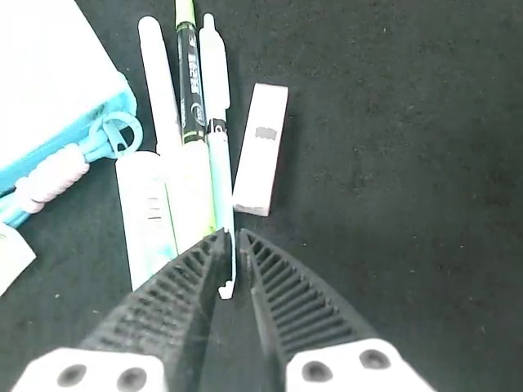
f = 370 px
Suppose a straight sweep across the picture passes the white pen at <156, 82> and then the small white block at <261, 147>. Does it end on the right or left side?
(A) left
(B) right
(B) right
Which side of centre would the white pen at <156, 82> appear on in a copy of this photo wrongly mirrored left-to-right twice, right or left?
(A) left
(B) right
(A) left
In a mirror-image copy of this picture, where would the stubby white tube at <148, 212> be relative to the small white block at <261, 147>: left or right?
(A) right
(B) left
(A) right
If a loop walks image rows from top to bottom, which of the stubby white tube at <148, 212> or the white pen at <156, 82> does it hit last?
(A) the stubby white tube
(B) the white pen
(A) the stubby white tube
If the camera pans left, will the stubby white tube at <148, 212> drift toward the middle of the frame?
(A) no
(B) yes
(B) yes
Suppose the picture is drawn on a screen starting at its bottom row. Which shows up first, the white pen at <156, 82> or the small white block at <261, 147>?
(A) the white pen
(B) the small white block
(B) the small white block
